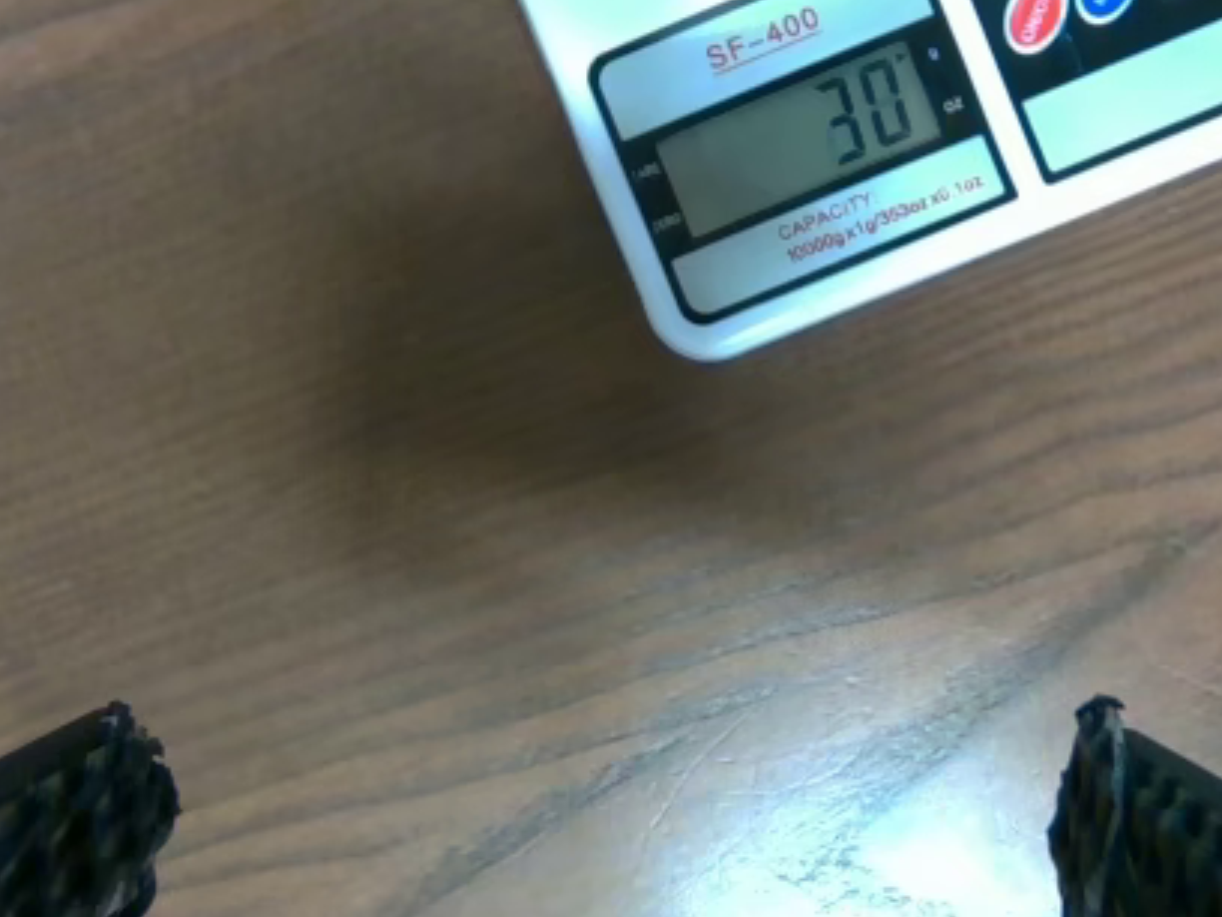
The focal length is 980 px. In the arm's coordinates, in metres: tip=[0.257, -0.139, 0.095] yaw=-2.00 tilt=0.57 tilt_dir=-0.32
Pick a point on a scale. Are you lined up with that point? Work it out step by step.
Scale: pixel (882, 79)
Where the gripper would land: (648, 658)
Offset right in the image ≈ 0.045 m
Offset up in the image ≈ 0.112 m
Image right, in the arm's axes = (cos(yaw), sin(yaw)) = (cos(-2.00), sin(-2.00)) = (-0.416, -0.909)
Image up, in the arm's axes = (-sin(yaw), cos(yaw)) = (0.909, -0.416)
Move = offset right × image right + offset up × image up = 0.045 × (-0.416, -0.909) + 0.112 × (0.909, -0.416) = (0.083, -0.087) m
Goal = tip + move = (0.257, -0.139) + (0.083, -0.087) = (0.340, -0.226) m
Length of the move = √(0.083² + (-0.087)²) = 0.120 m
Lined up (within 0.02 m)? 0.120 ≥ 0.02, so no
